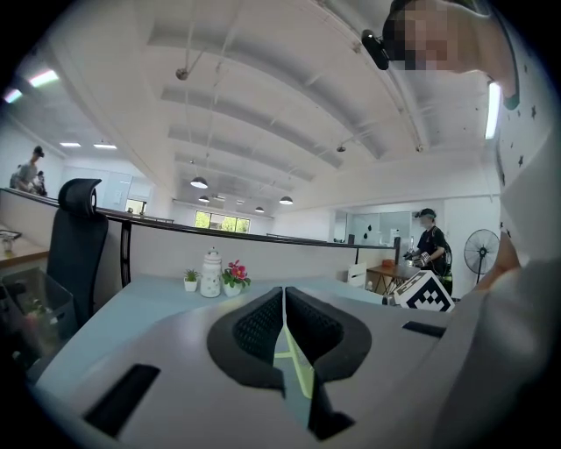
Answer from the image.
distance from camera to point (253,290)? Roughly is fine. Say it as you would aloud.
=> Two feet
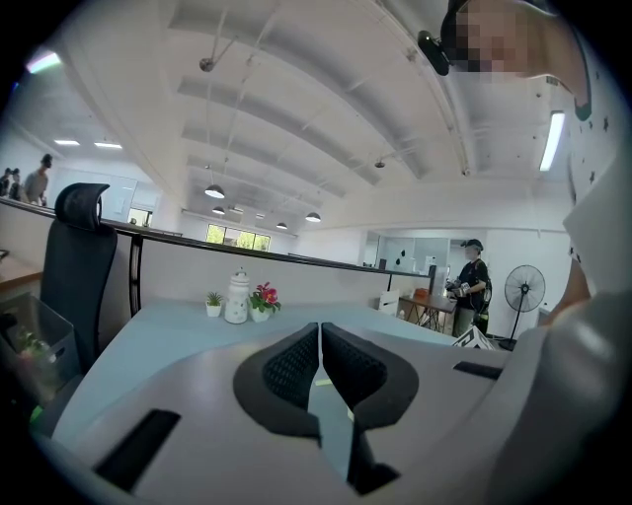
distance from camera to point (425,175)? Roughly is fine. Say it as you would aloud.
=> Ten feet
